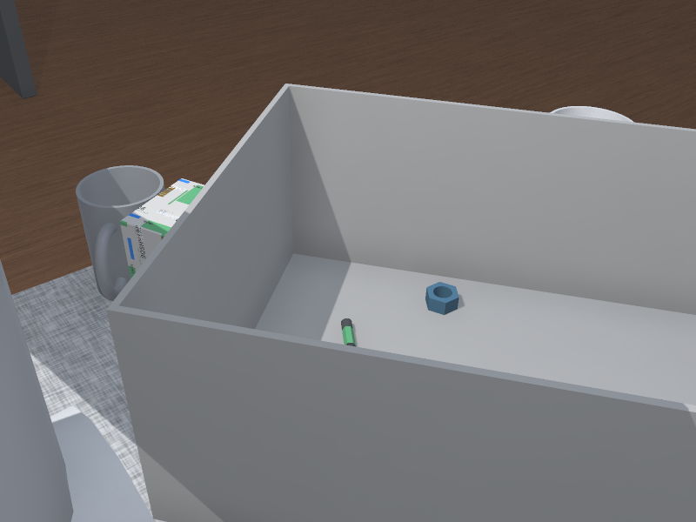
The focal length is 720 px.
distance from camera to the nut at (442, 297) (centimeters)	63.4
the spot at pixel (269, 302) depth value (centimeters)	62.5
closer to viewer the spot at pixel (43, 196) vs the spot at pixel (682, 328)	spot at pixel (682, 328)
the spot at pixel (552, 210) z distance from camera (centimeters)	59.8
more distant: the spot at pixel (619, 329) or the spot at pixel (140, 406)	spot at pixel (619, 329)
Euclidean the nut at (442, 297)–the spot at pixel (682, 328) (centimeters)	20.3
